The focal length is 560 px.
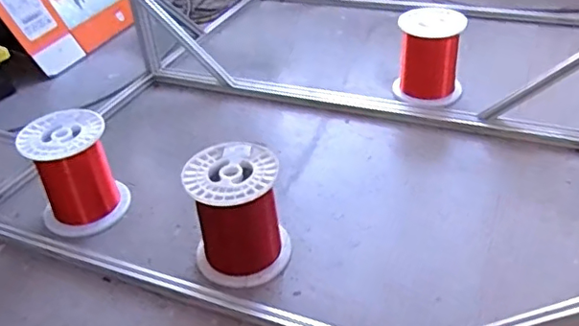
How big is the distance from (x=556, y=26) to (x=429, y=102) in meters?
0.800

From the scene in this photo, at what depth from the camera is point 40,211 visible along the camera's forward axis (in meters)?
1.412

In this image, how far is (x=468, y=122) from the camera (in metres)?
1.584

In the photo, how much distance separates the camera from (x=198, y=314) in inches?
45.28

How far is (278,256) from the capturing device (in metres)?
1.231

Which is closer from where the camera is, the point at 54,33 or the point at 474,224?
the point at 474,224

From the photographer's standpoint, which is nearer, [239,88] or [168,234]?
[168,234]

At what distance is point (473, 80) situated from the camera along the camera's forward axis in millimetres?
1755

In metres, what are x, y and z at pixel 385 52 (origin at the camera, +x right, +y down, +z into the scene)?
(0.341, -0.392, 2.001)

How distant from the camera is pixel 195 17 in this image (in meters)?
2.296

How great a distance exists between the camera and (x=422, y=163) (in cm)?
149.3

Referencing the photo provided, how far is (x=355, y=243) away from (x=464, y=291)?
0.254 m

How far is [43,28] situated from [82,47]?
15.1 centimetres

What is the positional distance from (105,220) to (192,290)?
30.8cm

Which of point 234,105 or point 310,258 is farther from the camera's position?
point 234,105

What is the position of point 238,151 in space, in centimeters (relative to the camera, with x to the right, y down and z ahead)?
(-10.9, -2.5, 119.5)

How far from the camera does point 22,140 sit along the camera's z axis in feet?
4.150

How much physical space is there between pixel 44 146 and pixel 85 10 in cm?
112.4

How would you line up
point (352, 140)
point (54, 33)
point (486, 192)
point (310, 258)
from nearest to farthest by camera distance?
point (310, 258), point (486, 192), point (352, 140), point (54, 33)

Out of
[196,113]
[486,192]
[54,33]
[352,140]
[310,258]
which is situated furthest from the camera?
[54,33]

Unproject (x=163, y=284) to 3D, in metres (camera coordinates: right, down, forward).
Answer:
(-0.276, 0.266, 1.239)

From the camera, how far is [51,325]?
3.689 ft

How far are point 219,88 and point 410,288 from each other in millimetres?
955
